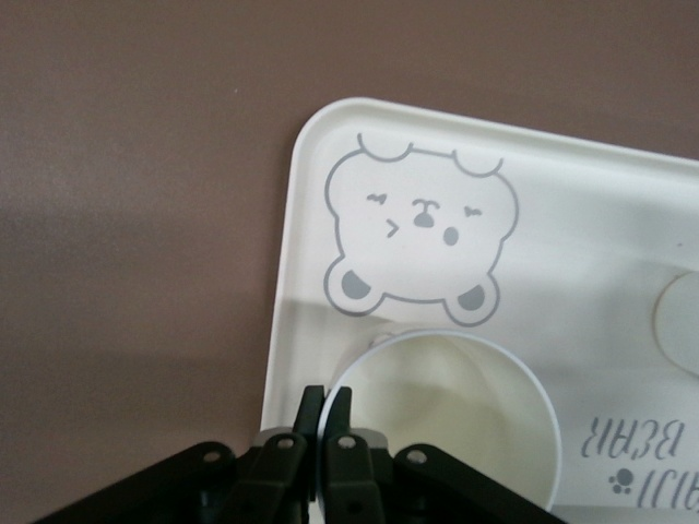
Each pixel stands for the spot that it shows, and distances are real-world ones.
Measured point to point, pixel column 513, row 337 and pixel column 206, row 298 are 16.0 centimetres apart.
Pixel column 151, row 62 lies at roughly 19.5 centimetres from the camera.
The distance between the lens and pixel column 381, row 98 is 21.3 centimetres.
The distance from the camera to pixel column 675, row 211 is 23.9 centimetres.
Looking through the camera, pixel column 271, row 50 is about 20.4 centimetres away.
